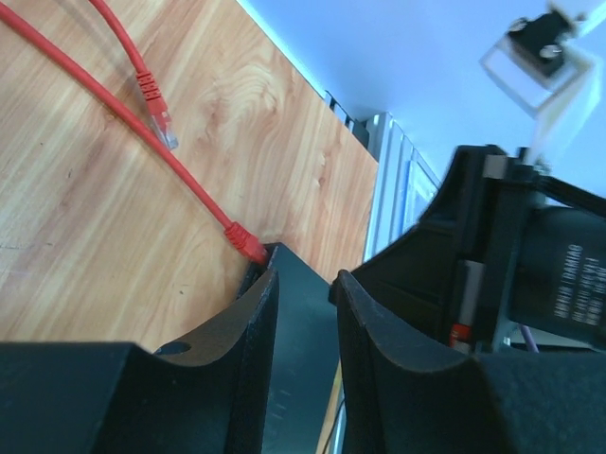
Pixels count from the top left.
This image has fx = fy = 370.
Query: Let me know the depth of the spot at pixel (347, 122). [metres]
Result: 0.422 metres
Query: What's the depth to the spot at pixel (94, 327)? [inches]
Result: 7.1 inches
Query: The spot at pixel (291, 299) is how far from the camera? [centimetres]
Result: 25.5 centimetres
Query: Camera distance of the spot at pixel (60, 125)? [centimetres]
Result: 17.9 centimetres
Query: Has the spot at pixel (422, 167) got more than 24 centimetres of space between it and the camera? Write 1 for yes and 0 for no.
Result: 1
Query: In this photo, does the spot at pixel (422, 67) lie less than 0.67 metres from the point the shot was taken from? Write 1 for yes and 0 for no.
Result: 1
